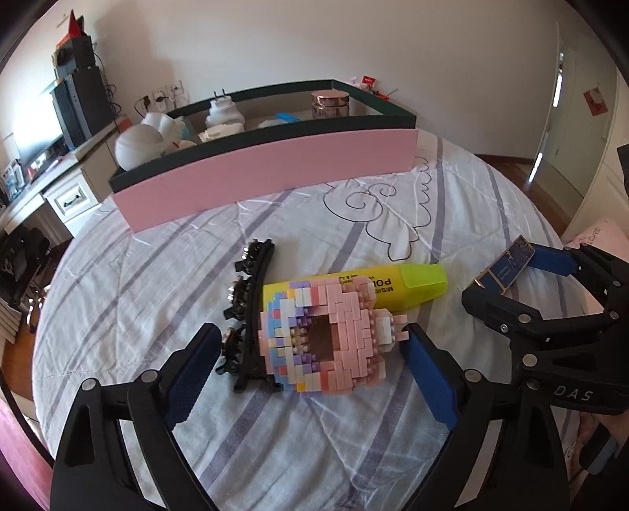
How far away does the spot at pixel x=222, y=350 sit from the point where this was shot in m?
Answer:
0.109 m
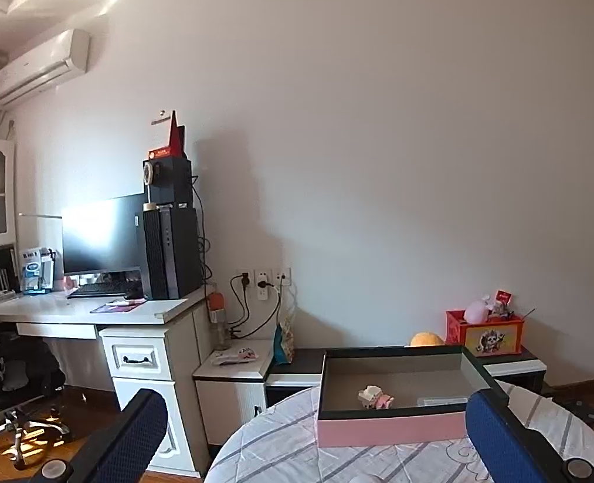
How far away does the spot at pixel x=155, y=377 sit from the point where this was shot in m?
Answer:
1.206 m
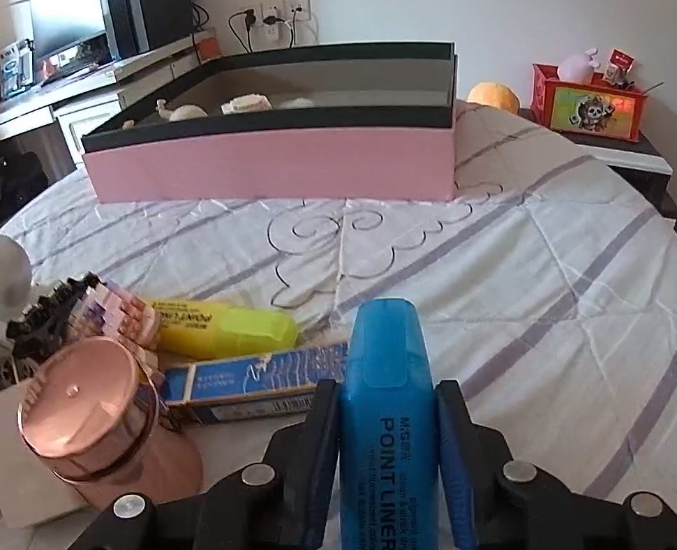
How far away does the spot at pixel x=476, y=232 sit from the point where this was shot in m?
Answer:
0.221 m
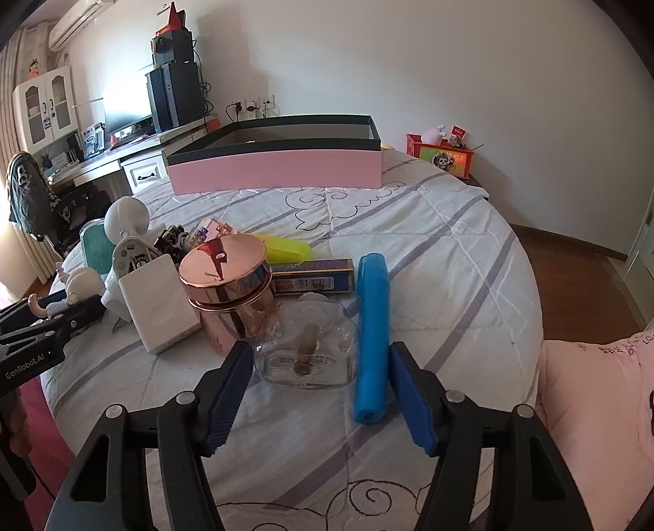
How far away does the spot at pixel x=496, y=127 sit from the point where this was shot in m?
Answer:
1.153 m
